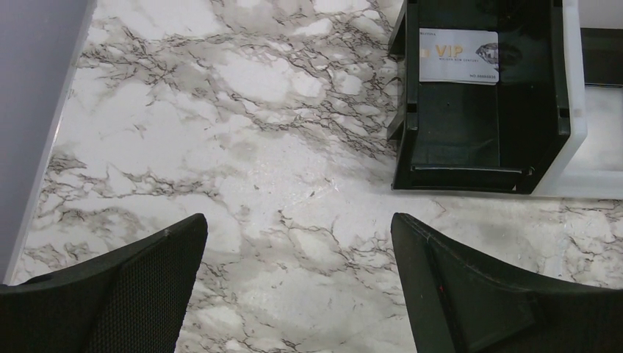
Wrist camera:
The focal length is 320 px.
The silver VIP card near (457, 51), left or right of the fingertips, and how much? right: 6.0 inches
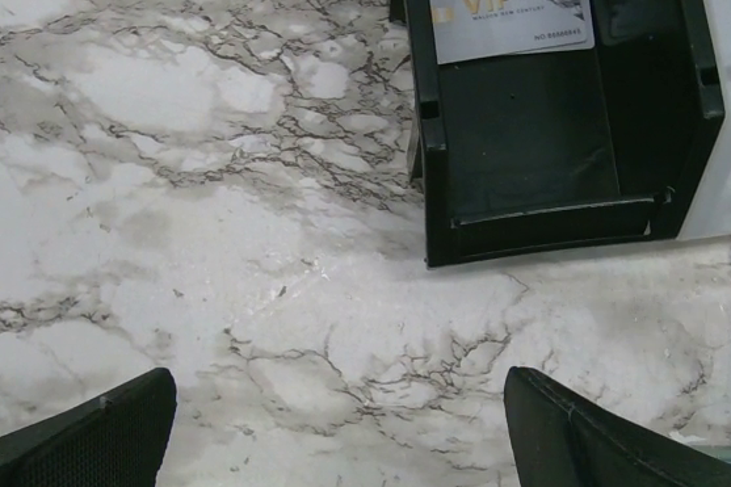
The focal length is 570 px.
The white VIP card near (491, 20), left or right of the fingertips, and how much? right: 3.0 inches
